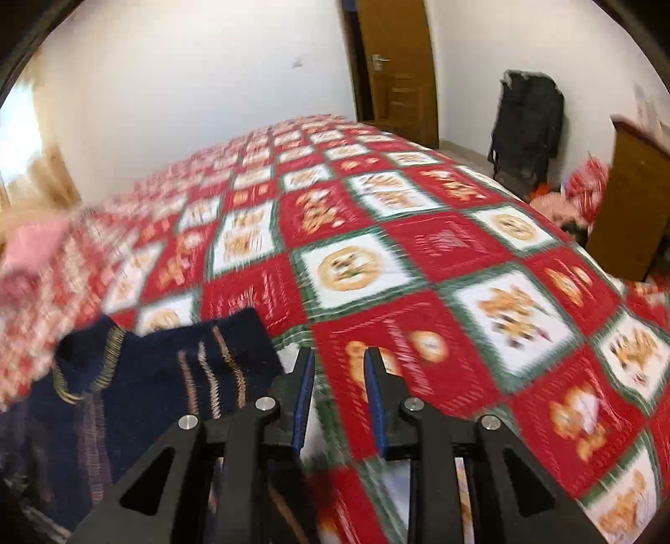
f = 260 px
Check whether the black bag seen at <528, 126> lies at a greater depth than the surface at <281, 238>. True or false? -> True.
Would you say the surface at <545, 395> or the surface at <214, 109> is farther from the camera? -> The surface at <214, 109>.
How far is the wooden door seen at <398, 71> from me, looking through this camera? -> About 139.6 centimeters.
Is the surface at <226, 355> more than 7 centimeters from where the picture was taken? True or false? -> True.
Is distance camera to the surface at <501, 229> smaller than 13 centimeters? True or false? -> False.
